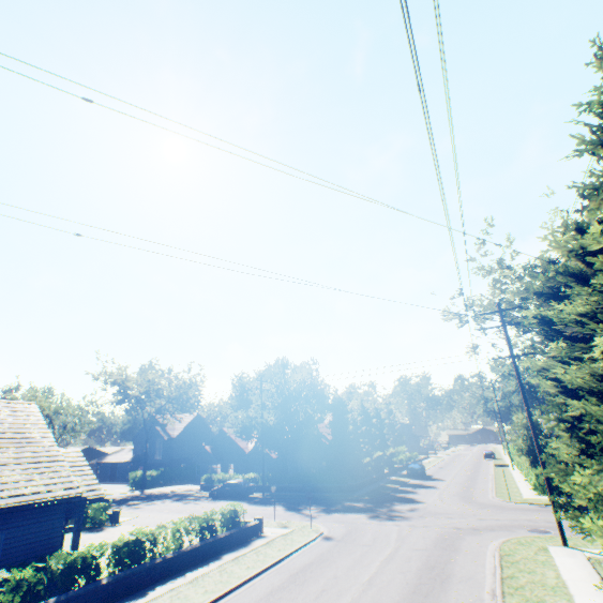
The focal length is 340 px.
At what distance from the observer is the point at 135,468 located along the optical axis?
2349 inches

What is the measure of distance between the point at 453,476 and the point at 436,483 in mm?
7306

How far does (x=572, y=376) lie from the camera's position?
377 inches

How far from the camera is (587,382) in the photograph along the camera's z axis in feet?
30.9

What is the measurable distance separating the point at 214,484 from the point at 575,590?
37.2 meters

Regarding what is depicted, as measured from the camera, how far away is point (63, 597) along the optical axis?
34.4ft

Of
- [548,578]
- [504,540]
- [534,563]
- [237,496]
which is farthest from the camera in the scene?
[237,496]

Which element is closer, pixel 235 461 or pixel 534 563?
pixel 534 563

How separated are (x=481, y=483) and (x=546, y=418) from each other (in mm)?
27005

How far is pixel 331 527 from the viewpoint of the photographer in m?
20.5

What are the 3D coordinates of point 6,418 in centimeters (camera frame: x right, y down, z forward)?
(-1411, 565, 1585)

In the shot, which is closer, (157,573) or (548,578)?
(548,578)

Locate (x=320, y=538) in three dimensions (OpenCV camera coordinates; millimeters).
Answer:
(1039, 13236, 18511)

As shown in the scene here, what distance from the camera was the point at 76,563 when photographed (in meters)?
12.1

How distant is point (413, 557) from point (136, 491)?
1649 inches

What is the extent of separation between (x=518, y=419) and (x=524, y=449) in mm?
2142

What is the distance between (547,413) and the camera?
1415 cm

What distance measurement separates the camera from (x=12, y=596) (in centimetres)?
987

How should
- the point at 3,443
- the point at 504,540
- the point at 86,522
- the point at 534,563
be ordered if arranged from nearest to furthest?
the point at 534,563 → the point at 3,443 → the point at 504,540 → the point at 86,522

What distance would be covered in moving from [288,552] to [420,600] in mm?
7260

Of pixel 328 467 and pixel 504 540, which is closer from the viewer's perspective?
pixel 504 540

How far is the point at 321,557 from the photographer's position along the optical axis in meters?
15.4

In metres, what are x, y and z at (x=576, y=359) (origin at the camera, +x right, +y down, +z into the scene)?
(10.96, 2.38, 13.84)
